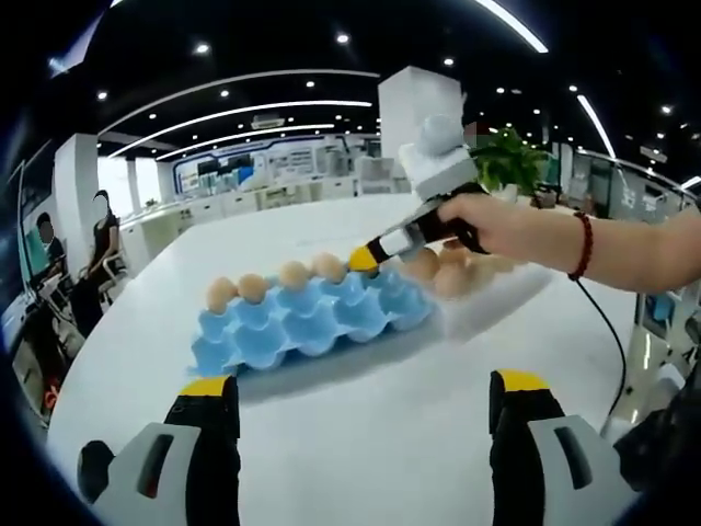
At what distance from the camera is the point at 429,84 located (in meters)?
2.750

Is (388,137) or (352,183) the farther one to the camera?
(388,137)

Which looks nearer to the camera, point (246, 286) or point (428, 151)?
point (428, 151)

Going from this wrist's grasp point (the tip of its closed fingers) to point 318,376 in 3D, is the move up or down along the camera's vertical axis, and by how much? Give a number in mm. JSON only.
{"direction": "down", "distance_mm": 45}

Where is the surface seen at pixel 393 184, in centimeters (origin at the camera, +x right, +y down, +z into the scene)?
(47.8, -115.2, 304.7)

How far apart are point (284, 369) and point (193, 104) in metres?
5.301

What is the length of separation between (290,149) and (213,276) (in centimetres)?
629.2

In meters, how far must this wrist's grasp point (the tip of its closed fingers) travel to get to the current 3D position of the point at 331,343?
0.069

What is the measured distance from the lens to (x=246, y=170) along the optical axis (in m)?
3.077

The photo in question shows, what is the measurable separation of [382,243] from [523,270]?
0.939 ft

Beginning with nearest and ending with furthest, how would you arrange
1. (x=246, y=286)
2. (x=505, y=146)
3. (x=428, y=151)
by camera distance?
(x=428, y=151)
(x=246, y=286)
(x=505, y=146)

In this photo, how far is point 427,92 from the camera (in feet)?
9.177

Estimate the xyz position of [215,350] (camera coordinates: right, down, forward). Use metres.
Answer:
(-0.135, 0.077, 0.179)

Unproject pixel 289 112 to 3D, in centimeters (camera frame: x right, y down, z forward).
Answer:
(-182.9, -411.0, 494.9)

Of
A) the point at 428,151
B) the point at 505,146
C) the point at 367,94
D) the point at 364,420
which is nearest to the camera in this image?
the point at 364,420

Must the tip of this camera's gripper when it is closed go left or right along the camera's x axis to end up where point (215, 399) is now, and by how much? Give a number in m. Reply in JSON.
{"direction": "left", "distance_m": 0.056}

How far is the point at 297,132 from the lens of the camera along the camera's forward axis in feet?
17.659

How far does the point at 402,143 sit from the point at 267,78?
2747mm

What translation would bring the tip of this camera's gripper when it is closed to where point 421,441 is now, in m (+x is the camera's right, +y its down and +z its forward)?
(0.046, 0.071, 0.002)

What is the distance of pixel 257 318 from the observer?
0.224 m

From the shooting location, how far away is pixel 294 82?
3.302 m

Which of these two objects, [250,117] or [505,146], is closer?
[505,146]

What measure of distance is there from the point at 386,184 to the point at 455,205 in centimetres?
300.3

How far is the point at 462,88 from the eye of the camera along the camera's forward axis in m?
3.018

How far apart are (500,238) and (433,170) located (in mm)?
93

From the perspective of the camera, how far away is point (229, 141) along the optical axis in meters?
4.944

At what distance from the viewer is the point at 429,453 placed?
0.116 metres
